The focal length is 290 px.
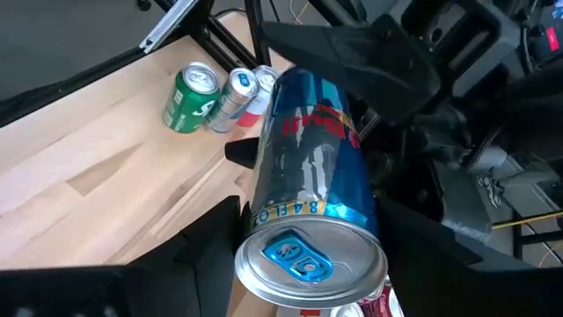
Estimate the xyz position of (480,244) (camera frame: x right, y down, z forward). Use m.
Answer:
(0.047, 0.021, 0.068)

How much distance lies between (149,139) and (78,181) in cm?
11.5

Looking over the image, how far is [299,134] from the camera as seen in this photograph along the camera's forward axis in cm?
10.6

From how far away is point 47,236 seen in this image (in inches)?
13.77

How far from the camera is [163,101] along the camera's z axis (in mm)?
500

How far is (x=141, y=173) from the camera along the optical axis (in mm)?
435

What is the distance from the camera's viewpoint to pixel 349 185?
9.2 centimetres

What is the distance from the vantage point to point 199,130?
51.6 cm

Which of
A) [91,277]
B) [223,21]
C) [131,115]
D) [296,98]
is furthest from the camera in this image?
[223,21]

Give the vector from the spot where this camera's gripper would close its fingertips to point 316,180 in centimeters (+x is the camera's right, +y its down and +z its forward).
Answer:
(-0.1, -1.2, -1.9)

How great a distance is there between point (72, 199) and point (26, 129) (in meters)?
0.114

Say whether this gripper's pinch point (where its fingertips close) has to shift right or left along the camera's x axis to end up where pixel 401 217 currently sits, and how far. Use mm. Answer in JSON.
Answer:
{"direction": "right", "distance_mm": 24}

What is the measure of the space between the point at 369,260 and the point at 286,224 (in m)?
0.030

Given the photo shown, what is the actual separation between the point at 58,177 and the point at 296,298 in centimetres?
41.9

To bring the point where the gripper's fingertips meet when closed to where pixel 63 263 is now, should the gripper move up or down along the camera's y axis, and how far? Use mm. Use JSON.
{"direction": "down", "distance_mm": 111}

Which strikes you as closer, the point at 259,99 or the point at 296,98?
the point at 296,98

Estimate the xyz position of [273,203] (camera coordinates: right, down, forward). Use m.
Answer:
(-0.004, 0.014, 0.088)

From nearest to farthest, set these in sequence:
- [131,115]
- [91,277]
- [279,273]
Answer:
1. [91,277]
2. [279,273]
3. [131,115]

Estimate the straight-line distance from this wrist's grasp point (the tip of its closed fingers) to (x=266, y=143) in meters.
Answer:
0.031

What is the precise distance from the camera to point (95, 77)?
454 millimetres

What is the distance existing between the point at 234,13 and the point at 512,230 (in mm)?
3253

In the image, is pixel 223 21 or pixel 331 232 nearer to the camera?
pixel 331 232

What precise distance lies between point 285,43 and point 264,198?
7.0 centimetres

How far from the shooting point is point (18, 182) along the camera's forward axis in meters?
0.354

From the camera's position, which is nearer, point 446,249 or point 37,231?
point 446,249

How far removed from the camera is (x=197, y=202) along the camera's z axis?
46.4cm

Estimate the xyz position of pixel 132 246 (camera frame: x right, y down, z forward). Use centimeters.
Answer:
(-21.4, 12.3, 39.2)
